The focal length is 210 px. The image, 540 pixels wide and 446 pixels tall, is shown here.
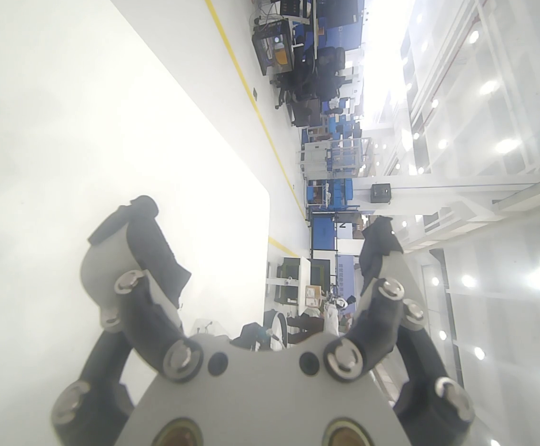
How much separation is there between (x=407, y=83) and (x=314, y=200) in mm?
3767

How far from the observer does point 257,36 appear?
2.207m

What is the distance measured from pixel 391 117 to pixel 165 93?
275.51 inches

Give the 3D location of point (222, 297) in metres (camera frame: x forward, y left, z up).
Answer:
(0.537, 0.118, -0.182)

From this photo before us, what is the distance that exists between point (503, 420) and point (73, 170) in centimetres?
599.4

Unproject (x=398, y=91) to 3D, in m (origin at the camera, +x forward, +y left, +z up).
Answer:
(5.352, -3.352, 3.441)

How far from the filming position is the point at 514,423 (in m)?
3.387

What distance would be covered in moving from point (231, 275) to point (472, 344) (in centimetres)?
579.7

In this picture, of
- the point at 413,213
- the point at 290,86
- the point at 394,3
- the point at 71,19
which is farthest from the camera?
the point at 413,213

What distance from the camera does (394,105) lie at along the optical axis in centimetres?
559.9

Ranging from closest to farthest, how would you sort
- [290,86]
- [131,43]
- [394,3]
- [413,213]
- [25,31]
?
[25,31], [131,43], [290,86], [394,3], [413,213]

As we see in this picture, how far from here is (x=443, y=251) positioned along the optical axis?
528.2cm

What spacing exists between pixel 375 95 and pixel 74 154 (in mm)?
6936

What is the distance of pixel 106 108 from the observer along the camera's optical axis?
0.259 metres

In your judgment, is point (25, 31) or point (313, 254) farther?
point (313, 254)

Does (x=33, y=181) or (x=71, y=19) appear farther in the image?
(x=71, y=19)

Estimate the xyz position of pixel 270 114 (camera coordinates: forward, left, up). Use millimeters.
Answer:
(3079, -5, 1633)

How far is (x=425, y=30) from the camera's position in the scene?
4.475 m

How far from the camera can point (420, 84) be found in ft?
16.352

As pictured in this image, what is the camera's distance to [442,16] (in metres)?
4.163

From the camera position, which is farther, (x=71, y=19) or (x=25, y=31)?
(x=71, y=19)

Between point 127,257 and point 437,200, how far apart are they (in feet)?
21.607

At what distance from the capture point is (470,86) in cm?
419.3
